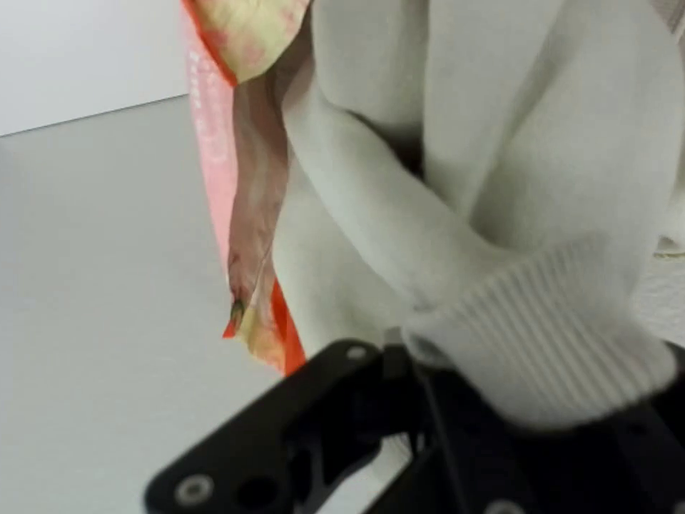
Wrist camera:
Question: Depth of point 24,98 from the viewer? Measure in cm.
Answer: 76.9 centimeters

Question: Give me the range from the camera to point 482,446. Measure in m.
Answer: 0.085 meters

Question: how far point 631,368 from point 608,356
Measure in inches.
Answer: 0.2 inches

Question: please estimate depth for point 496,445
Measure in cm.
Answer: 8.5 centimeters

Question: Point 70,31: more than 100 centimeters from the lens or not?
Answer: no

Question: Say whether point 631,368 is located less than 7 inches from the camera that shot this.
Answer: yes

